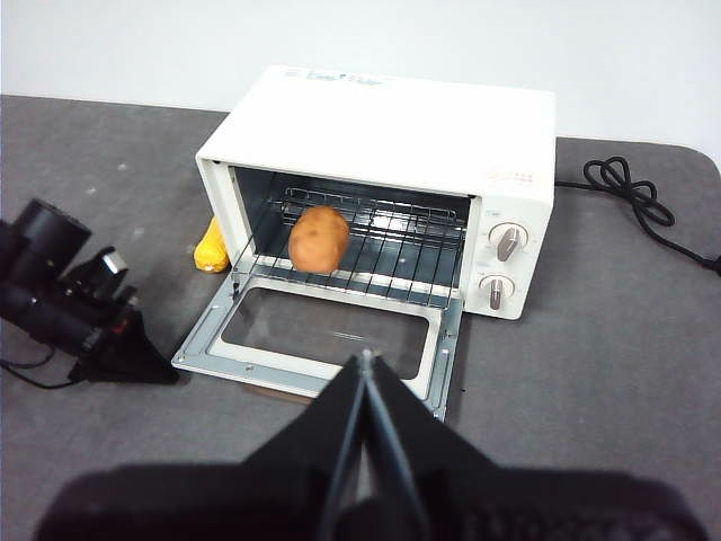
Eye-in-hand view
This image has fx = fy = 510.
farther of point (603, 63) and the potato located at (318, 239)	point (603, 63)
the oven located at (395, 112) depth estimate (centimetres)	56.8
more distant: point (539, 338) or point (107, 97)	point (107, 97)
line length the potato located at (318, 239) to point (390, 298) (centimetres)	11.6
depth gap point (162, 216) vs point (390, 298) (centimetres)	17.3
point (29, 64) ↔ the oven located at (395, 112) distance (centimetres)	82.8
